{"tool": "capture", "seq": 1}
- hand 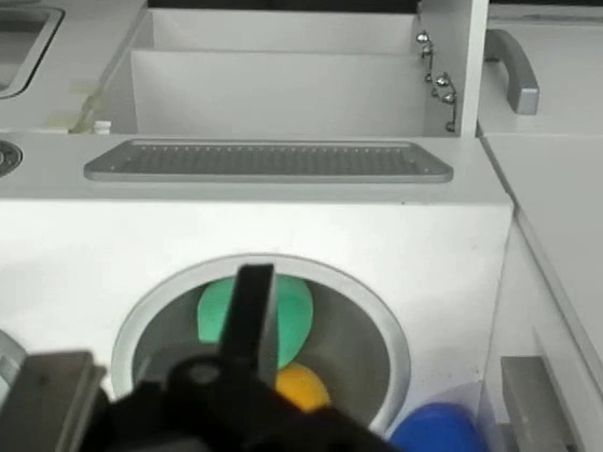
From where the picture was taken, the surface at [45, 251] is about 16 inches away.
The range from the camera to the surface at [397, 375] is 17 inches.
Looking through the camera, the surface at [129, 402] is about 5 inches away.
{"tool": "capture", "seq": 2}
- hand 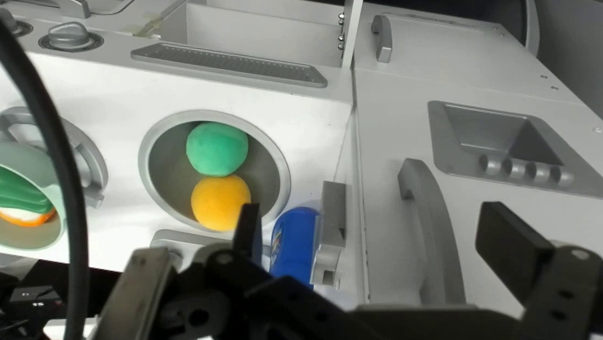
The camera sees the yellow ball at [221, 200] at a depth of 17 inches.
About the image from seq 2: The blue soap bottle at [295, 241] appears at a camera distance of 15 inches.
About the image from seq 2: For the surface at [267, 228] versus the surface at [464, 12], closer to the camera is the surface at [267, 228].
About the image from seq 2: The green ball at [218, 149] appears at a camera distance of 16 inches.
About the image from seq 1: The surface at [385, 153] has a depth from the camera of 17 inches.
